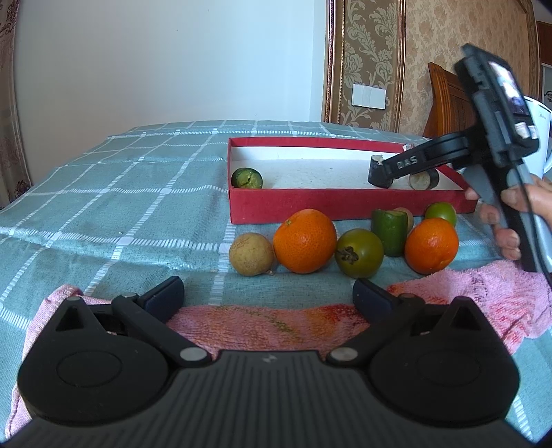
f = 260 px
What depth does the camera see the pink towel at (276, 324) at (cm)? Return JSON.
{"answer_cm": 12}
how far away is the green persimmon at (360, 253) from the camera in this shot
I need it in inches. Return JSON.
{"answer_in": 6}
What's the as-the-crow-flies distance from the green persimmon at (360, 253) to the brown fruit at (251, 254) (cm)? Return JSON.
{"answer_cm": 7}
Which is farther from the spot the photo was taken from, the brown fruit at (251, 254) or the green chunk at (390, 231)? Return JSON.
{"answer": "green chunk"}
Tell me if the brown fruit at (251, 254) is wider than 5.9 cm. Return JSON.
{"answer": false}
